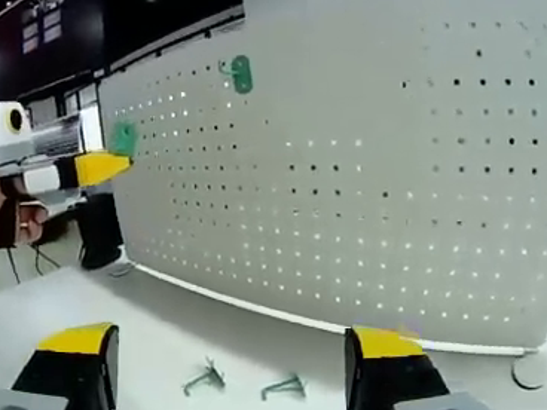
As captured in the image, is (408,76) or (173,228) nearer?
(408,76)

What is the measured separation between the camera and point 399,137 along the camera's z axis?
0.911ft

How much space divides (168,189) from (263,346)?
10.73 inches

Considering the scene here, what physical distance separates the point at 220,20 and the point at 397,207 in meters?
3.85

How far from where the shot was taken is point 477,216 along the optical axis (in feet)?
0.84

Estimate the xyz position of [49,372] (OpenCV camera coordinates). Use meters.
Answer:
(-0.061, 0.050, 0.064)

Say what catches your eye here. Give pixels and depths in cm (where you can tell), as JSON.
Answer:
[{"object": "small round disc", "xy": [529, 372]}, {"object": "green hook", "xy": [122, 137], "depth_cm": 24.9}, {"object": "white table", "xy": [208, 323], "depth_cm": 40.9}, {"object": "white pegboard mounting plate", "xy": [403, 159], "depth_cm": 28.1}]

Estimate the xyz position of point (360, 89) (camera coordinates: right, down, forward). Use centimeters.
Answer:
(8.7, -10.9, 28.2)

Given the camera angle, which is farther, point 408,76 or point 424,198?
point 424,198

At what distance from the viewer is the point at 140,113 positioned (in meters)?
0.46

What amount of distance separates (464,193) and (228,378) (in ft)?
0.99

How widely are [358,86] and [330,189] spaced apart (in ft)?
0.36

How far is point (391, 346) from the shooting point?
0.08m

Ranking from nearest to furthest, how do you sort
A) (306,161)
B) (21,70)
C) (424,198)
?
1. (424,198)
2. (306,161)
3. (21,70)

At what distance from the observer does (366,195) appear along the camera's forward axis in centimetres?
31.1

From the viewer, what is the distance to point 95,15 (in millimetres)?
563

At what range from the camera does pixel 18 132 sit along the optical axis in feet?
0.75

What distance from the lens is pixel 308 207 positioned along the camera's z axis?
1.147ft
